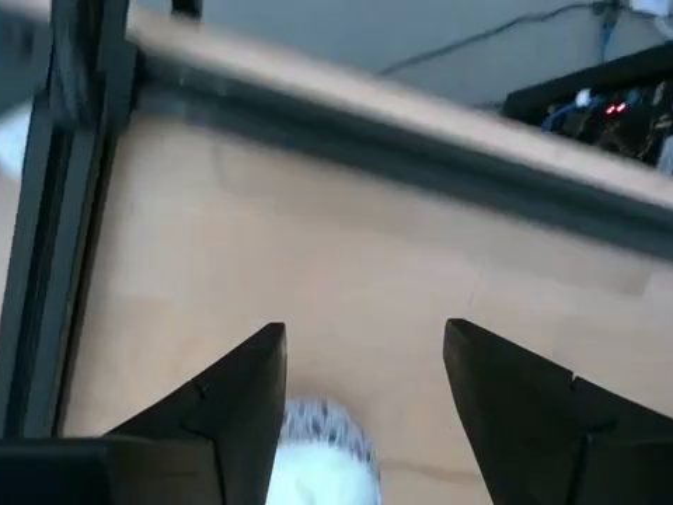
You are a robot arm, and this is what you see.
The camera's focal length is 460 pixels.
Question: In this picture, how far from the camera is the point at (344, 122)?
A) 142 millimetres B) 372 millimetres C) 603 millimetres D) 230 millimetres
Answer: A)

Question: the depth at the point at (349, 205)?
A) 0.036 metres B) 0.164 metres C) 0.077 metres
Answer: B)

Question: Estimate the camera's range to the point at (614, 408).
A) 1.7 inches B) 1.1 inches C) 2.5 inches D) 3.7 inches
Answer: C)

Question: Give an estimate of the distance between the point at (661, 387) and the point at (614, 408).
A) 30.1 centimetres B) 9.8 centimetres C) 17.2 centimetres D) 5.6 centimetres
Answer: C)

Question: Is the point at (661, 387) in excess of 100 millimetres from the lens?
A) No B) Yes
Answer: B)

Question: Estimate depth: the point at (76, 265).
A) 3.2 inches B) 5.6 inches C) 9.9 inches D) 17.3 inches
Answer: B)

